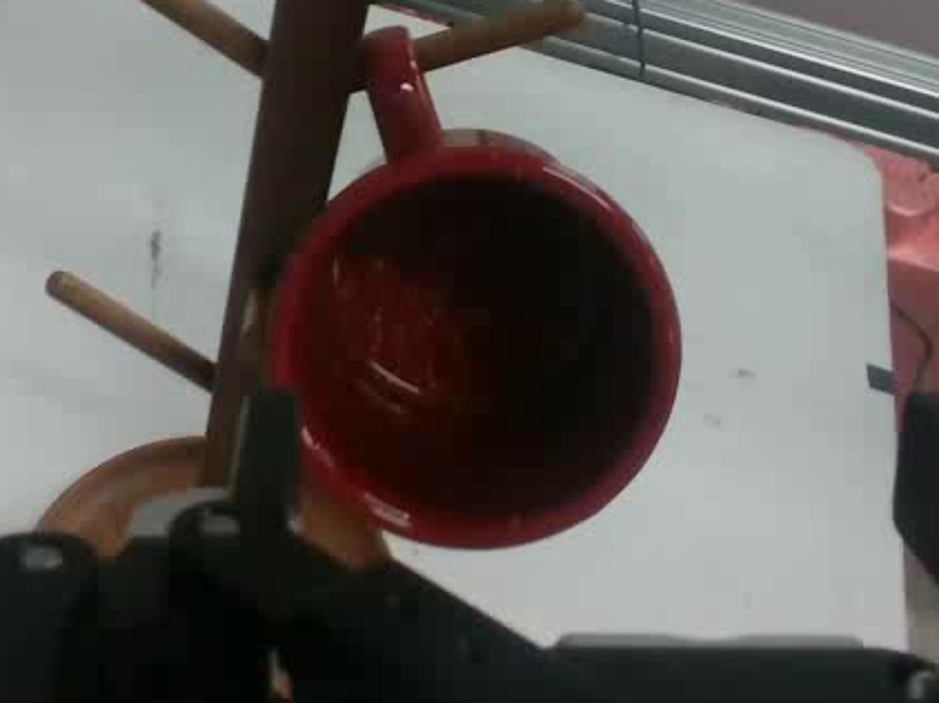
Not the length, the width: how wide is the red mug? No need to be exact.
About 10 cm

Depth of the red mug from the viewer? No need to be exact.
About 40 cm

